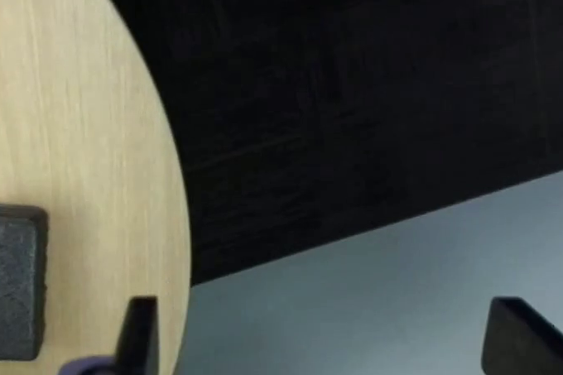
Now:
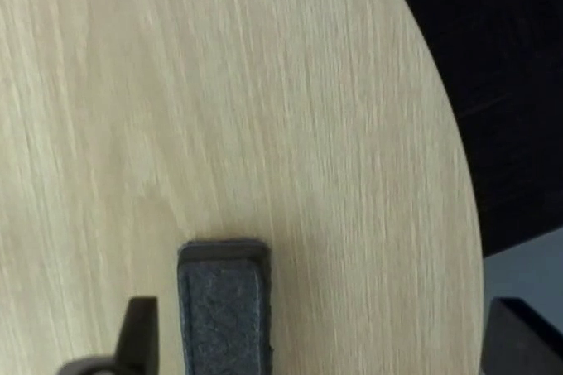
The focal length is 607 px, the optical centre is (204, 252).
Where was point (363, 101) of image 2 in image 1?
[116, 123]
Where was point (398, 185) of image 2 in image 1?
[137, 181]
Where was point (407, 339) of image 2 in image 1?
[139, 287]
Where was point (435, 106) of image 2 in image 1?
[162, 133]
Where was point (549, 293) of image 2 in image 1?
[307, 291]
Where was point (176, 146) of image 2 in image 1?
out of view
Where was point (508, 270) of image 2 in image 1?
[285, 272]
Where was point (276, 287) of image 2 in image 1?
[52, 242]
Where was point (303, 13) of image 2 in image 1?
[80, 61]
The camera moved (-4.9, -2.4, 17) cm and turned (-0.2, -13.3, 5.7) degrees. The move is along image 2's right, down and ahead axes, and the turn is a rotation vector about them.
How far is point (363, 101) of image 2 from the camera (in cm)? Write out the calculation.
Match in image 1: (116, 123)
Lens distortion: small
Without the rotation = (116, 123) rotated by (0.2, 13.3, -5.7) degrees = (245, 124)
Disparity in x = 245 - 363 = -118 px
Pixels from centre = 245 - 204 = 41 px
Depth = (focal length * move right - pixels from centre * move ahead) / disparity = (607 * (-4.9) - 41 * 17) / (-118) = (-2974.3 - 697) / (-118) = -3671.3 / (-118) = 31.1 cm
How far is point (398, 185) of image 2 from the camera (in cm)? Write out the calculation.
Match in image 1: (137, 181)
Lens distortion: small
Without the rotation = (137, 181) rotated by (0.2, 13.3, -5.7) degrees = (271, 179)
Disparity in x = 271 - 398 = -127 px
Pixels from centre = 271 - 204 = 67 px
Depth = (focal length * move right - pixels from centre * move ahead) / disparity = (607 * (-4.9) - 67 * 17) / (-127) = (-2974.3 - 1139) / (-127) = -4113.3 / (-127) = 32.4 cm
